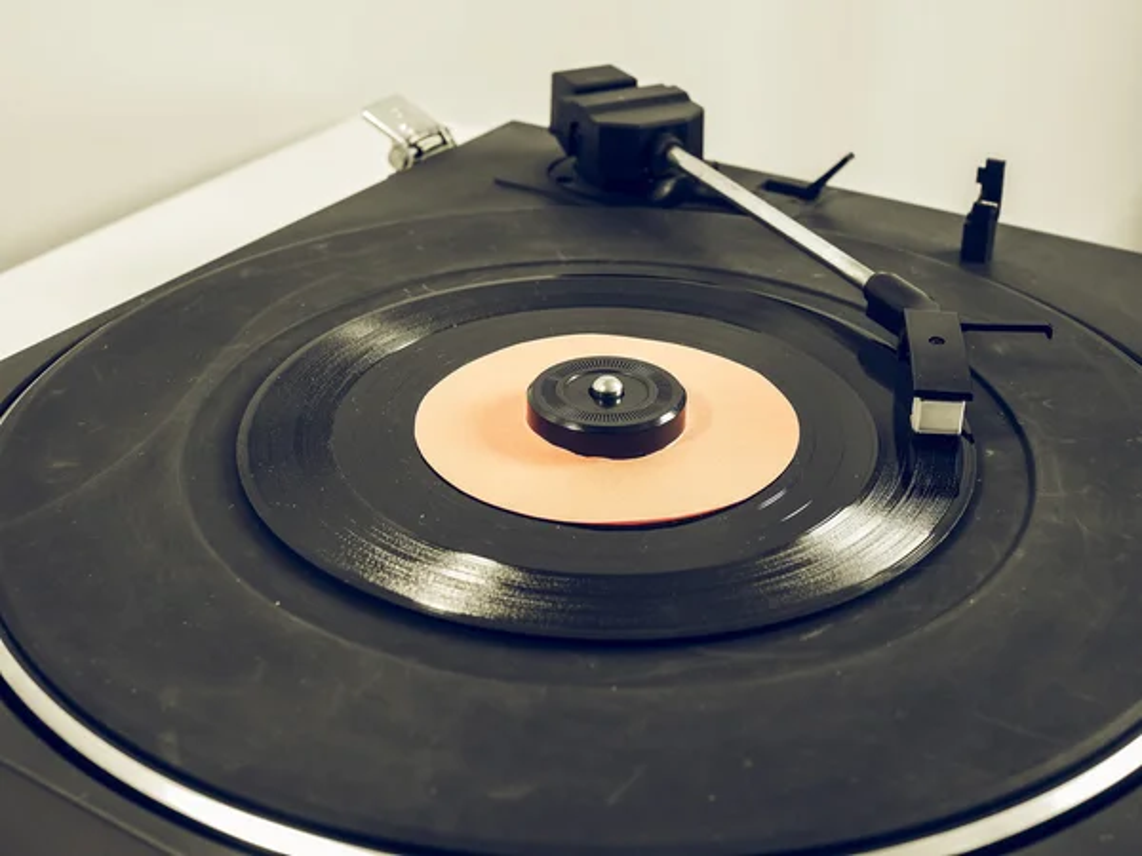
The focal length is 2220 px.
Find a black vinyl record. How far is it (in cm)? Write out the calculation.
Pixel: (598, 573)
Edges: (238, 453), (969, 487)
Size in pixels = sqrt((969 - 238)^2 + (487 - 453)^2) = 732 px
True size: about 16.8 cm
Distance = focal length * true size / size in pixels = 2220 * 16.8 / 732 = 51.0 cm
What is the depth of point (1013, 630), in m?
0.467
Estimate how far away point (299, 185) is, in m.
0.749
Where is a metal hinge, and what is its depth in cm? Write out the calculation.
Pixel: (408, 132)
Edges: (368, 107), (446, 151)
Size in pixels = sqrt((446 - 368)^2 + (151 - 107)^2) = 90 px
True size: about 2.9 cm
Distance = focal length * true size / size in pixels = 2220 * 2.9 / 90 = 71.5 cm
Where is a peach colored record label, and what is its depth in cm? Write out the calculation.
Pixel: (606, 489)
Edges: (415, 432), (796, 440)
Size in pixels = sqrt((796 - 415)^2 + (440 - 432)^2) = 381 px
True size: about 9.2 cm
Distance = focal length * true size / size in pixels = 2220 * 9.2 / 381 = 53.6 cm
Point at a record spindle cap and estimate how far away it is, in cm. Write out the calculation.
Pixel: (608, 408)
Edges: (528, 404), (684, 411)
Size in pixels = sqrt((684 - 528)^2 + (411 - 404)^2) = 156 px
True size: about 3.8 cm
Distance = focal length * true size / size in pixels = 2220 * 3.8 / 156 = 54.1 cm
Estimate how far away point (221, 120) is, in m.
0.797
